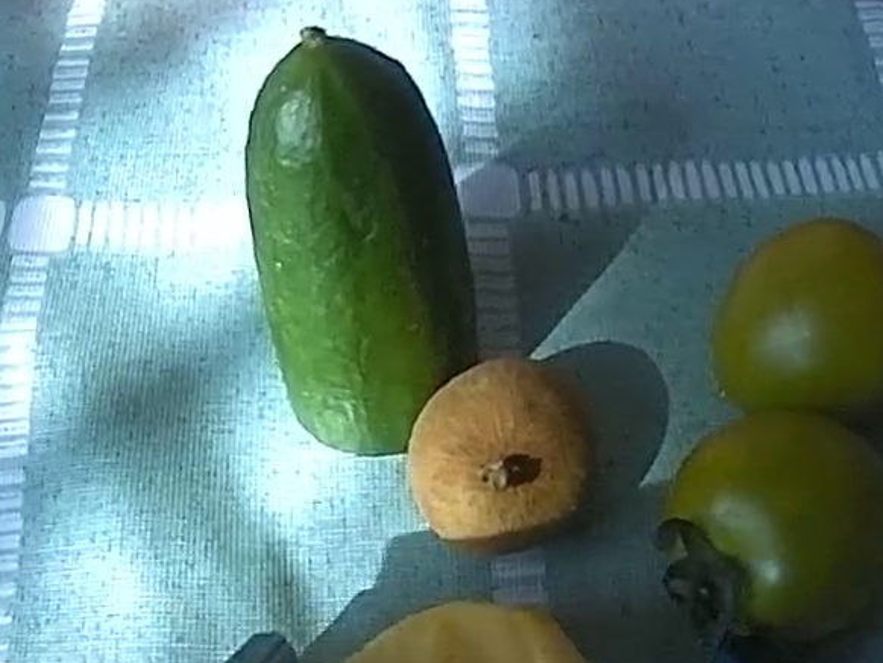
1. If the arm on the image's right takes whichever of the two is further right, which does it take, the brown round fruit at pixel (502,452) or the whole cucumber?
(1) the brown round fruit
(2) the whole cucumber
1
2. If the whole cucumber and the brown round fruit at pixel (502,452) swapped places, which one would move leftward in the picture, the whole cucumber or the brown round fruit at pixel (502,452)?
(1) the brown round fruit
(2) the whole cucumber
1
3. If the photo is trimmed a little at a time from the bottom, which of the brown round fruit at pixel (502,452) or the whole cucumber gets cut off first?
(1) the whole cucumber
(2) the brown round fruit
2
